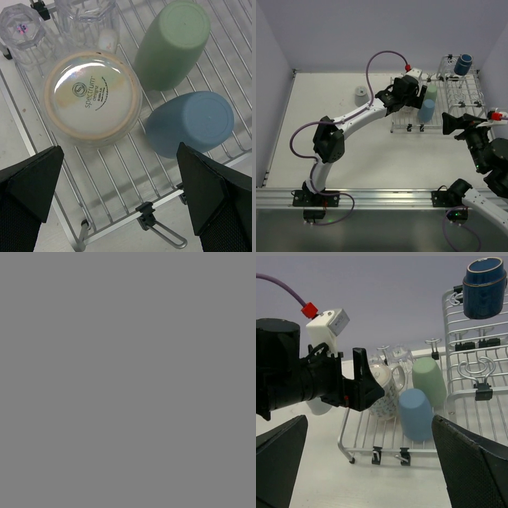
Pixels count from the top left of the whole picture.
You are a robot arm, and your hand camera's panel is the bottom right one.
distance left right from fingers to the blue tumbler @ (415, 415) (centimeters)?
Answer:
8.9 centimeters right
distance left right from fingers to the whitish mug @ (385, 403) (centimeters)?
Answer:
3.7 centimeters right
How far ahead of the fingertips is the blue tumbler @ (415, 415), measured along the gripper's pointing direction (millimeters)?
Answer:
151 millimeters
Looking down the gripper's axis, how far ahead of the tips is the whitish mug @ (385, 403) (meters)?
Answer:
0.213 meters
